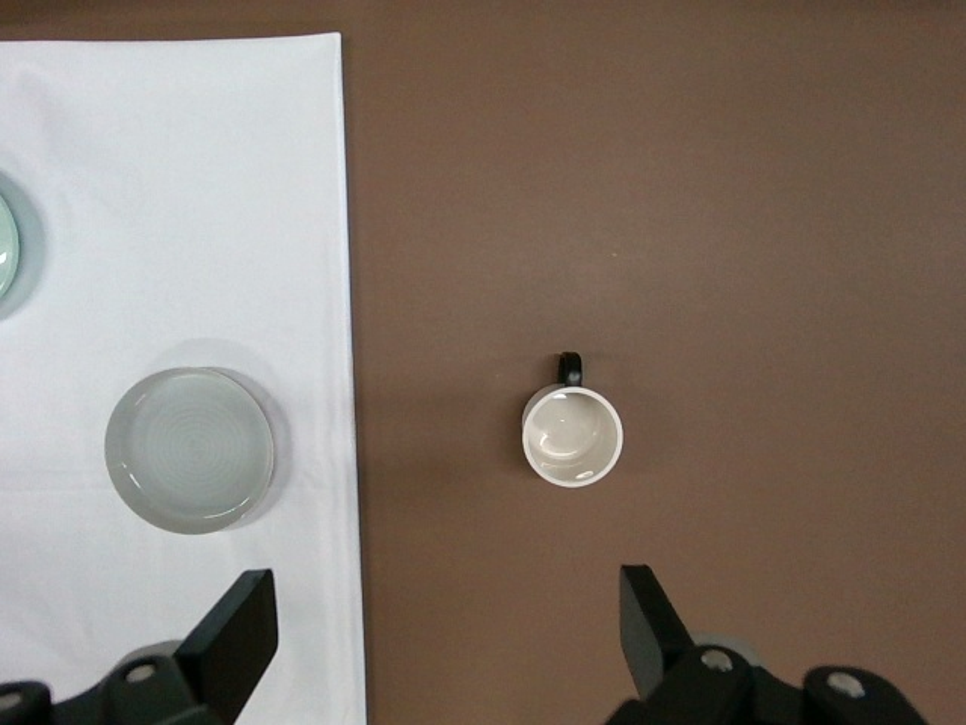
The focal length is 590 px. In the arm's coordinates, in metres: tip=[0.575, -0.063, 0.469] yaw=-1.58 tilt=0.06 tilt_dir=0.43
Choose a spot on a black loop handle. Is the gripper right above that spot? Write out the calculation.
Black loop handle: pixel (571, 370)
Spot straight below the gripper: (484, 393)
Error right in the picture ≈ 0.089 m
Error up in the picture ≈ 0.026 m
Picture right, in the arm's axes = (cos(yaw), sin(yaw)) = (cos(-1.58), sin(-1.58)) = (-0.009, -1.000)
Picture up, in the arm's axes = (-sin(yaw), cos(yaw)) = (1.000, -0.009)
Move = error right · picture right + error up · picture up = 0.089 · (-0.009, -1.000) + 0.026 · (1.000, -0.009) = (0.025, -0.089) m
New position = tip + move = (0.575, -0.063) + (0.025, -0.089) = (0.600, -0.152) m
Distance to move = √(0.025² + (-0.089)²) = 0.092 m
Lined up (within 0.02 m)? 0.092 ≥ 0.02, so no
